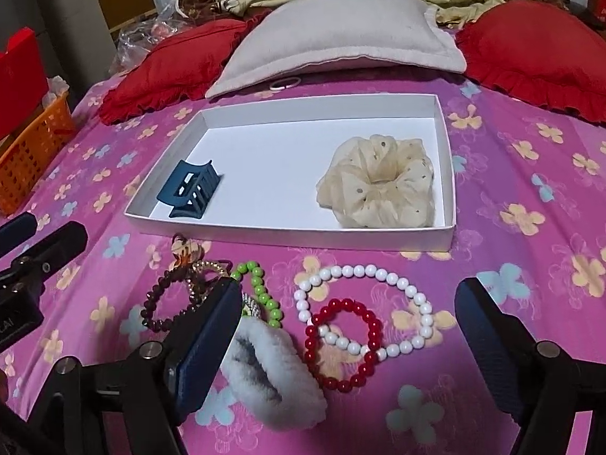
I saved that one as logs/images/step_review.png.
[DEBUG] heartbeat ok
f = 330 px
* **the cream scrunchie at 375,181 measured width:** 10.2 cm
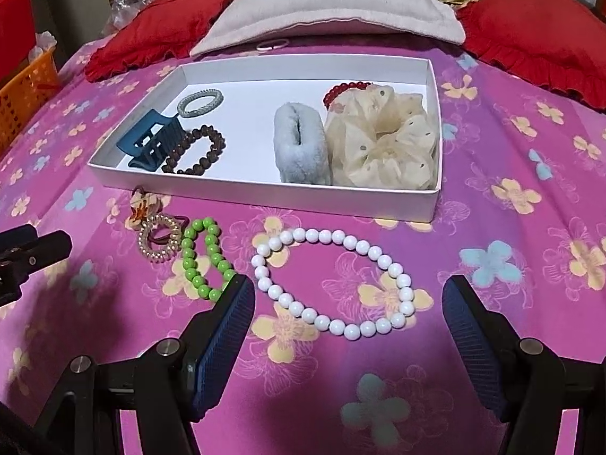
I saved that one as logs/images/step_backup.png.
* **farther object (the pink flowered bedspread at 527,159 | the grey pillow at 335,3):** The grey pillow
